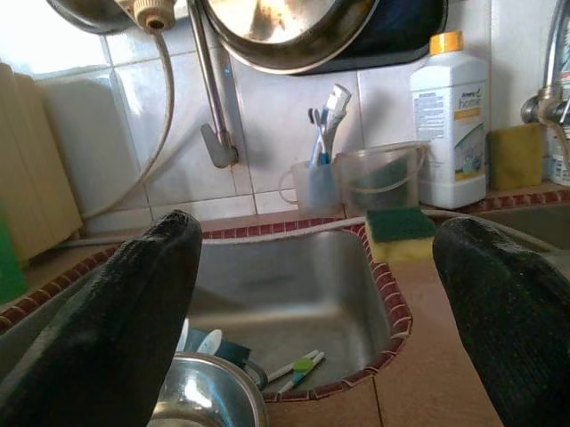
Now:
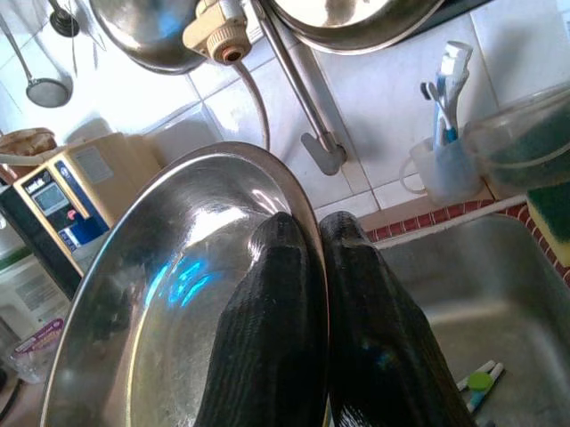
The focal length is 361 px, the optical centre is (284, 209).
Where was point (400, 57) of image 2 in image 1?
[300, 87]
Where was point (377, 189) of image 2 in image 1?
[257, 195]
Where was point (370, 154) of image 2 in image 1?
[259, 162]
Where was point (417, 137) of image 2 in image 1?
[300, 157]
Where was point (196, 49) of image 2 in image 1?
[122, 5]
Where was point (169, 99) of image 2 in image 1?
[77, 55]
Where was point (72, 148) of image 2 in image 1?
out of view
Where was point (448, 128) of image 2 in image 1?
[323, 152]
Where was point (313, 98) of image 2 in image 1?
[221, 98]
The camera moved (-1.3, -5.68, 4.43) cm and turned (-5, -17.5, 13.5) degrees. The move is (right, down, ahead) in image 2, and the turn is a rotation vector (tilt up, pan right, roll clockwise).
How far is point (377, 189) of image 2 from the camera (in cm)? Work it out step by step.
Same point in image 1: (257, 195)
Lens distortion: small
With the camera's turn undone = (257, 195) rotated by (5, 17.5, -13.5) degrees = (362, 156)
Parallax in y = 156 − 189 = -33 px
Pixels from centre = 156 − 209 = -53 px
Depth = (focal length × move down − pixels from centre × move ahead) / parallax = (361 × (-5.68) − (-53) × 4.43) / (-33) = (-2050.48 − (-234.79)) / (-33) = -1815.69 / (-33) = 55.0 cm
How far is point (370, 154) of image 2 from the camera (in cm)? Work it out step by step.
Same point in image 1: (259, 162)
Lens distortion: small
With the camera's turn undone = (259, 162) rotated by (5, 17.5, -13.5) degrees = (356, 122)
Parallax in y = 122 − 154 = -32 px
Pixels from centre = 122 − 209 = -87 px
Depth = (focal length × move down − pixels from centre × move ahead) / parallax = (361 × (-5.68) − (-87) × 4.43) / (-32) = (-2050.48 − (-385.41)) / (-32) = -1665.07 / (-32) = 52.0 cm
